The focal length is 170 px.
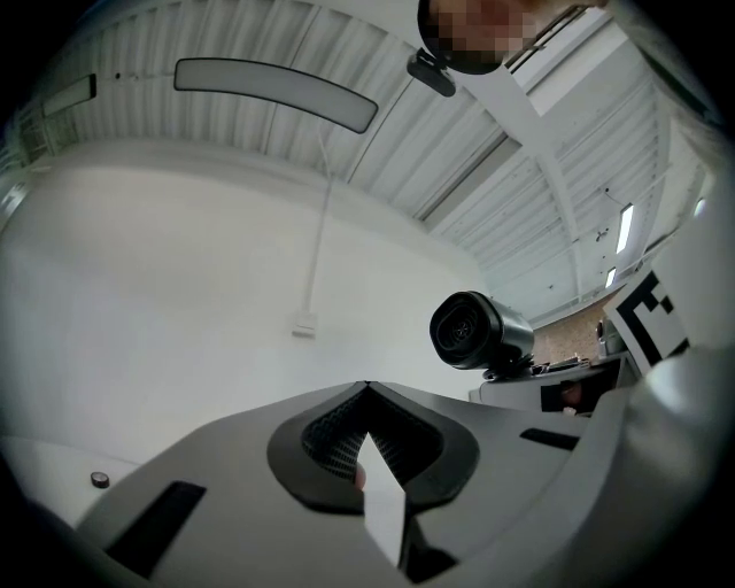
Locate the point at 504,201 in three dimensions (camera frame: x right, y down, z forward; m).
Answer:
(1.278, -0.879, 1.256)

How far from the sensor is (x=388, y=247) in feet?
3.714

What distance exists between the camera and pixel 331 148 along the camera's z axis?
103.0 cm

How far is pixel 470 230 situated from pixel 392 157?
43.40 inches

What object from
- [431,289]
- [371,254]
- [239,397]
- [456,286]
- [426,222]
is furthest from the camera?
[426,222]

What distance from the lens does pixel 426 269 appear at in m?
1.252

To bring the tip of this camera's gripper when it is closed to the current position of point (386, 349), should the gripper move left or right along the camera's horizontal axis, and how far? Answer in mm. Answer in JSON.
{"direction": "right", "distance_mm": 76}

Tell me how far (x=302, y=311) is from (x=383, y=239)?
0.772m

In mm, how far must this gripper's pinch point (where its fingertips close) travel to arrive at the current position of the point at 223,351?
605

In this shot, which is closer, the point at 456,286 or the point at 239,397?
the point at 239,397

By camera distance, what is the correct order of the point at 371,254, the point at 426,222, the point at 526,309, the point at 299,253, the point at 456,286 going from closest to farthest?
the point at 299,253, the point at 371,254, the point at 456,286, the point at 426,222, the point at 526,309

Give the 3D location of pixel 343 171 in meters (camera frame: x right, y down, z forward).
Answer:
(-0.190, -0.982, 1.198)

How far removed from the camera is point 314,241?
845 mm

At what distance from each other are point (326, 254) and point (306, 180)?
66.8cm

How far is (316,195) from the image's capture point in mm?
1023

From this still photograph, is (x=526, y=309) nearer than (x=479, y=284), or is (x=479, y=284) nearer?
(x=479, y=284)

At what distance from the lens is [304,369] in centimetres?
56.6

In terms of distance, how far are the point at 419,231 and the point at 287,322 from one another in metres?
1.362

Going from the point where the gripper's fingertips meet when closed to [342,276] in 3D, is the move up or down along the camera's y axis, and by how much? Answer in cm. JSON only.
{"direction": "up", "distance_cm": 14.7}

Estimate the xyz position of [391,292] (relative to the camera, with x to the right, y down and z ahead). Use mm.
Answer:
(128, -16, 952)

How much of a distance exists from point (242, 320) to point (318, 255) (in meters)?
0.452

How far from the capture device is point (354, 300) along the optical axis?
0.807 metres

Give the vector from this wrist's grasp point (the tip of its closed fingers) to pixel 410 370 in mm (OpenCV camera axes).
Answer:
(196, 308, 671)

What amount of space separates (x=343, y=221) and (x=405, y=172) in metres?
0.696

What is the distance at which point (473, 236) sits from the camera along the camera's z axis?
1684 mm

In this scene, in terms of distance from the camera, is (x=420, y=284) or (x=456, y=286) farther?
(x=456, y=286)

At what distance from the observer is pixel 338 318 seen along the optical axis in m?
0.723
